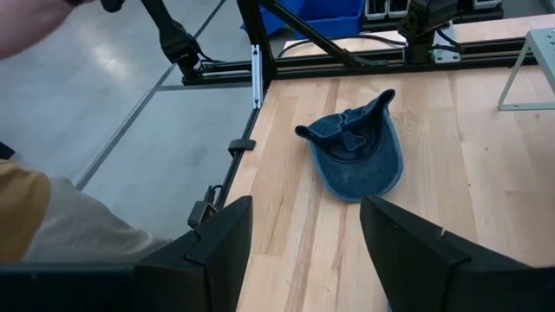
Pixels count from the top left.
Operator: Still short of the single blue hat at pixel (355, 142) after the jaws advance 300 millimeters straight ahead?
[A] No
[B] Yes
Robot: B
Operator: In this wrist-cam shot, is the single blue hat at pixel (355, 142) on the left or the right side of the fingers?
[A] left
[B] right
Robot: B
